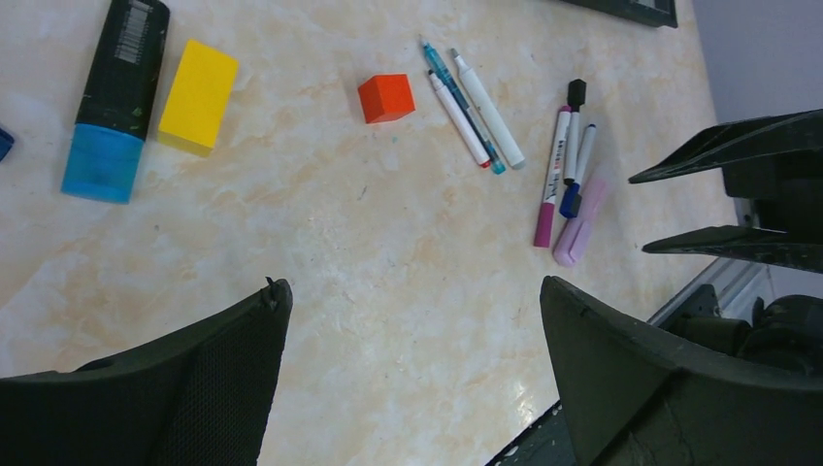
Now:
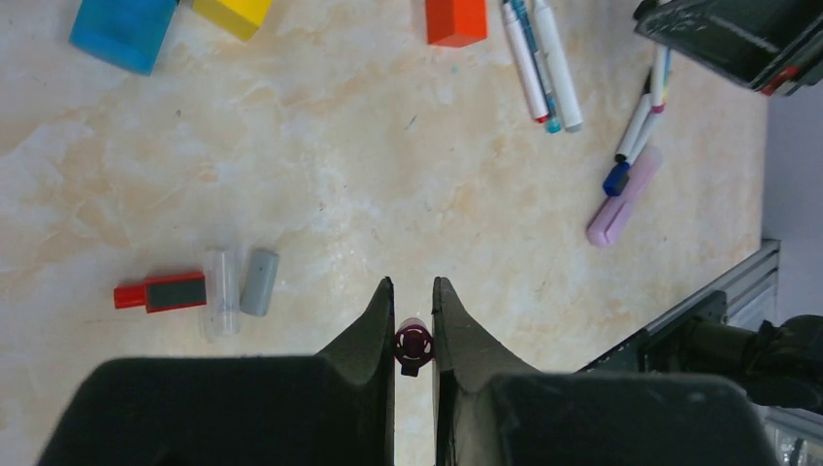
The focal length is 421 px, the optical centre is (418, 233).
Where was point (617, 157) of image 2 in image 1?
[566, 181]
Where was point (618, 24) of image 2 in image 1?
[544, 66]
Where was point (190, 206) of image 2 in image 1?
[177, 303]
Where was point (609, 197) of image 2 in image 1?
[568, 219]
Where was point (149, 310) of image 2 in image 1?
hidden
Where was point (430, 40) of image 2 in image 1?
[367, 120]
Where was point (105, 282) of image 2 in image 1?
hidden
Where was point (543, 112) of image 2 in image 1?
[484, 157]
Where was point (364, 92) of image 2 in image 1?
[315, 176]
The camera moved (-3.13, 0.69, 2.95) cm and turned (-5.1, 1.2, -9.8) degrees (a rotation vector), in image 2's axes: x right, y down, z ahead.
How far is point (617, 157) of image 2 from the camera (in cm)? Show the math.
In image 1: (566, 181)
Lens distortion: small
Without the rotation = (566, 181) rotated by (5.1, -1.2, 9.8) degrees = (568, 169)
Disparity in x = 568 − 617 = -49 px
Pixels from centre = 568 − 418 = 150 px
Depth = (focal length × move right − pixels from centre × move ahead) / disparity = (421 × (-3.13) − 150 × 2.95) / (-49) = (-1317.73 − 442.5) / (-49) = -1760.23 / (-49) = 35.9 cm
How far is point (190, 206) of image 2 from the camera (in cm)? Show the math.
In image 1: (177, 303)
Lens distortion: small
Without the rotation = (177, 303) rotated by (5.1, -1.2, 9.8) degrees = (161, 223)
Disparity in x = 161 − 190 = -29 px
Pixels from centre = 161 − 418 = -257 px
Depth = (focal length × move right − pixels from centre × move ahead) / disparity = (421 × (-3.13) − (-257) × 2.95) / (-29) = (-1317.73 − (-758.15)) / (-29) = -559.58 / (-29) = 19.3 cm
